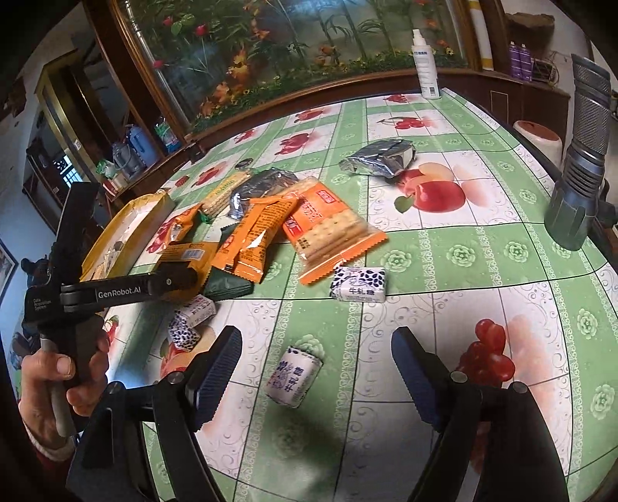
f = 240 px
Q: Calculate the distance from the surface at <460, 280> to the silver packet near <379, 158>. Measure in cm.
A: 14.1 cm
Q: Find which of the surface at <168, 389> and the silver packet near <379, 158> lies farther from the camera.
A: the silver packet near <379, 158>
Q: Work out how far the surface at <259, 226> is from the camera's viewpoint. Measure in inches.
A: 7.7 in
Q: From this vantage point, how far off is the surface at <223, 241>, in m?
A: 0.236 m
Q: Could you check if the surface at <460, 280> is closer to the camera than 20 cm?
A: yes
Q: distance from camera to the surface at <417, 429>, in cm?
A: 9.2 cm
